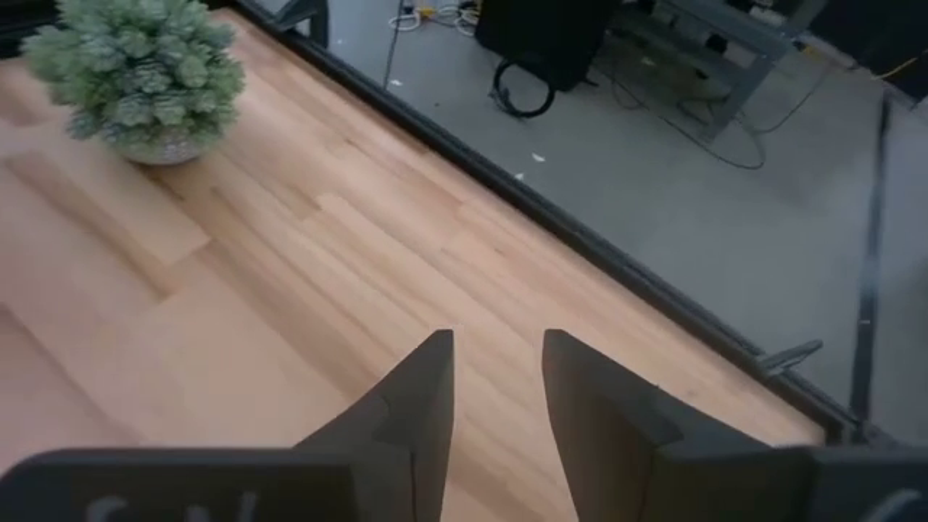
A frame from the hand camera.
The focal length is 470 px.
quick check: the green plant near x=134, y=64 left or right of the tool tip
Left, that's it.
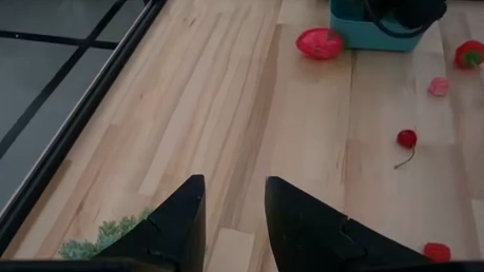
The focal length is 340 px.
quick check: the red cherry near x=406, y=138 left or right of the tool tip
Right, that's it.
